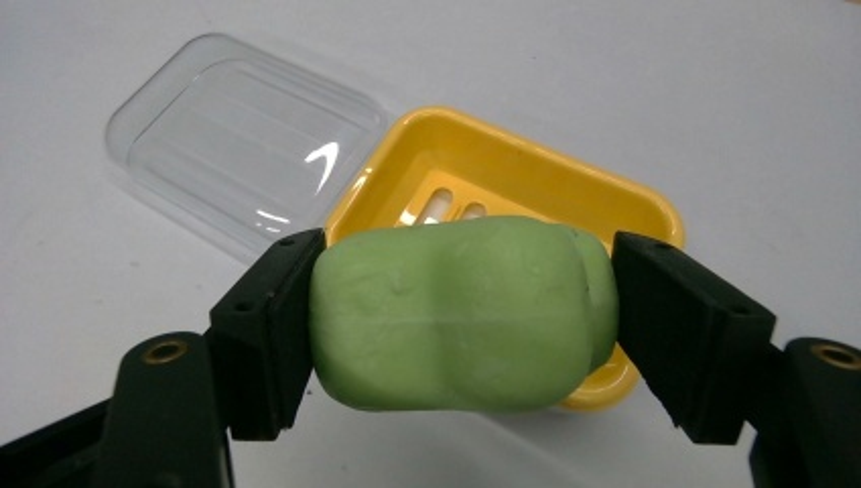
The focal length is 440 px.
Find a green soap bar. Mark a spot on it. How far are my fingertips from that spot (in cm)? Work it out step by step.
Where the fingertips would meet: at (464, 269), depth ≈ 11.2 cm
Green soap bar: at (464, 310), depth ≈ 7.2 cm
Ahead = object depth - fingertip depth = 7.2 - 11.2 = -4.0 cm
Right of the fingertips ≈ -0.3 cm
Down from the fingertips ≈ 0.4 cm
Total distance = √(ahead² + right² + down²) = √((-4.0)² + (-0.3)² + 0.4²) = 4.0 cm
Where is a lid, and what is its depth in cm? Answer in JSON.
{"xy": [242, 137], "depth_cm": 24.2}
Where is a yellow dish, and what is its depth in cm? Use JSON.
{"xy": [453, 169], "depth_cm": 21.4}
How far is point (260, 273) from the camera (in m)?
0.078
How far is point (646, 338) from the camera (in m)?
0.083
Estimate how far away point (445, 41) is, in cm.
26.3
